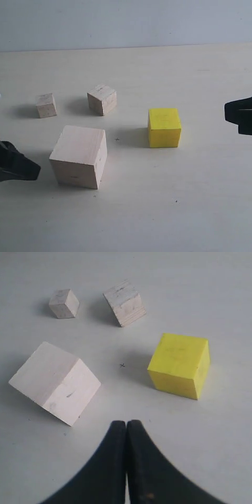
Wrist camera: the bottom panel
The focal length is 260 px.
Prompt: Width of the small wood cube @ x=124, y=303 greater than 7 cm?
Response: No

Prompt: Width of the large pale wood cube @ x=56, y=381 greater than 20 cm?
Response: No

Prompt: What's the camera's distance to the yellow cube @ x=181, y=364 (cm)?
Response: 31.5 cm

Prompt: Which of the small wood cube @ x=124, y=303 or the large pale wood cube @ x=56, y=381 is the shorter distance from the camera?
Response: The large pale wood cube

